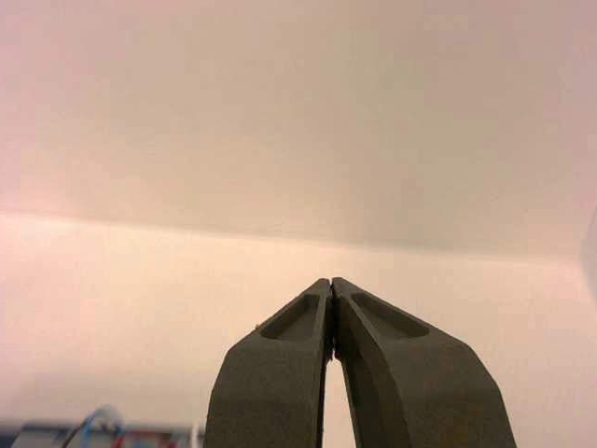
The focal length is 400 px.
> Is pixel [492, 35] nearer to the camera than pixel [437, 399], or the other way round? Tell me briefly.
Going with pixel [437, 399].
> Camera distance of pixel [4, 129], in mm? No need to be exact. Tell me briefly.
Maybe 546mm.
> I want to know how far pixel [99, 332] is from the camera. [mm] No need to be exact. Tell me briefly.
About 470mm.
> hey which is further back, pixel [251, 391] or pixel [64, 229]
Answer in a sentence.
Pixel [64, 229] is the farther one.
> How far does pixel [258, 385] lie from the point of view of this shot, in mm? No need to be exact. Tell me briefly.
Depth: 72mm.
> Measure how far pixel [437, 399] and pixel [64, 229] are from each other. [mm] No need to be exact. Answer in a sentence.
The distance is about 692mm.
